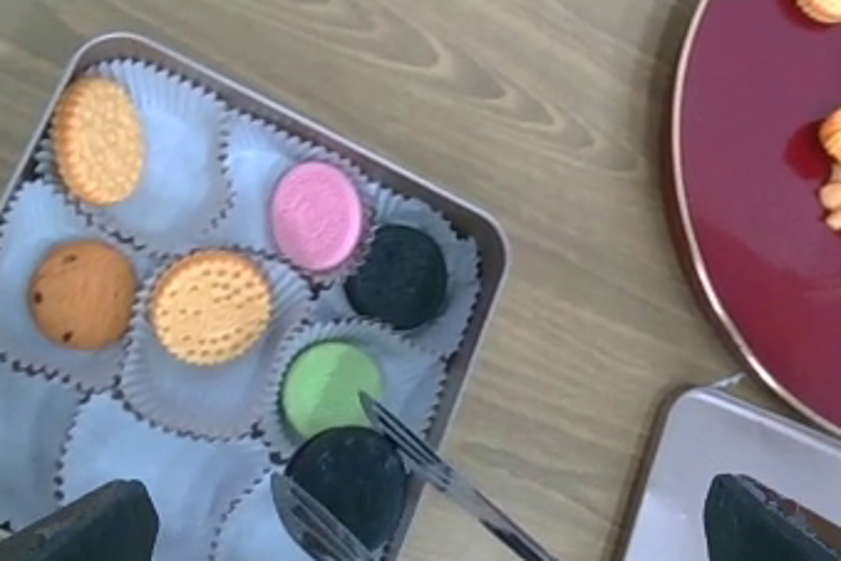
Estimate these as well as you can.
1. Say whether the arm needs to shift left or right to align with the smooth orange cookie located at (212, 306).
Left.
2. Find the distance between the smooth orange cookie located at (212, 306) and the camera.
382 mm.
